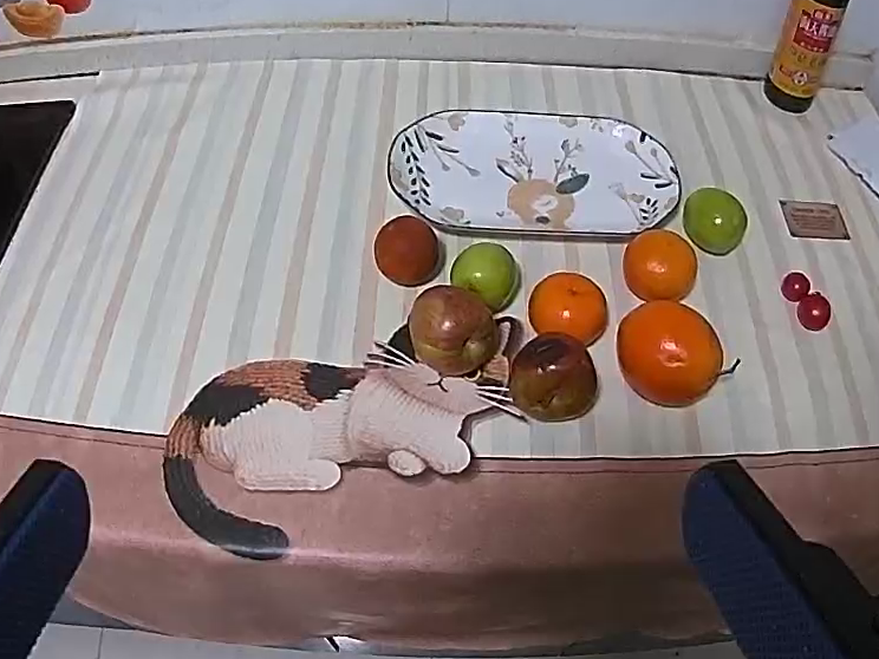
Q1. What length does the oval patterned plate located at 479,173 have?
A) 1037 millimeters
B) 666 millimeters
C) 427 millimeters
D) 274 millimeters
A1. D)

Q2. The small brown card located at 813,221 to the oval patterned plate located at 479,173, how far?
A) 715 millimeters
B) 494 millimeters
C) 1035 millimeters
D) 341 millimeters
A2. D)

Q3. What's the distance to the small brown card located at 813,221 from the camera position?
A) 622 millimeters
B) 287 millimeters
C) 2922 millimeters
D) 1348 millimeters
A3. A)

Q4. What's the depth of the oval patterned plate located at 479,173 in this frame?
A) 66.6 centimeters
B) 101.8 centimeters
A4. A)

